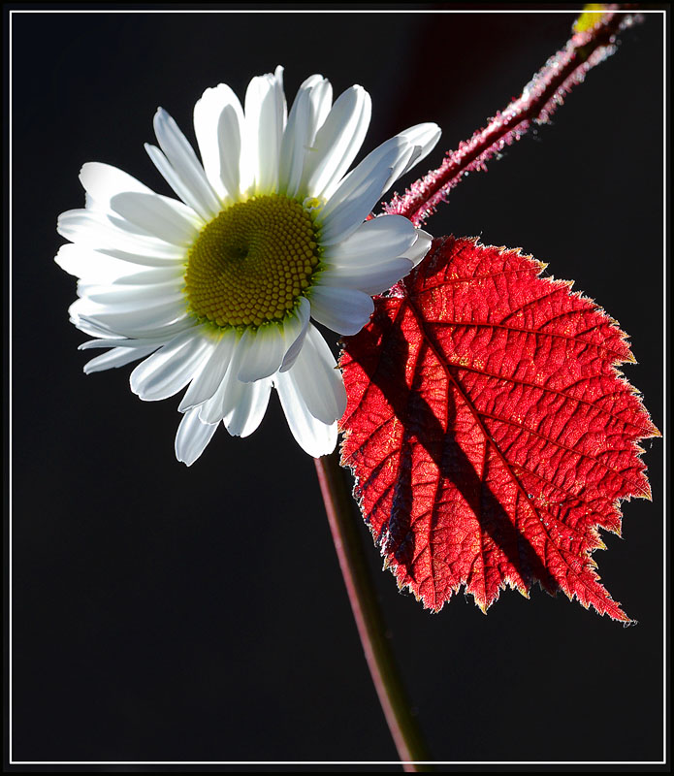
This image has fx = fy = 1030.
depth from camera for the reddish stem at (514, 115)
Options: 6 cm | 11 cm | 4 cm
11 cm
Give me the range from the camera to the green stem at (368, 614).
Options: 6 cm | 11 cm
11 cm
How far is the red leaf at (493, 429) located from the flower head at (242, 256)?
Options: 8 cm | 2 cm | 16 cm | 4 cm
4 cm
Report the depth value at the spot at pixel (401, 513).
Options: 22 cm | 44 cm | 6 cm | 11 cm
11 cm
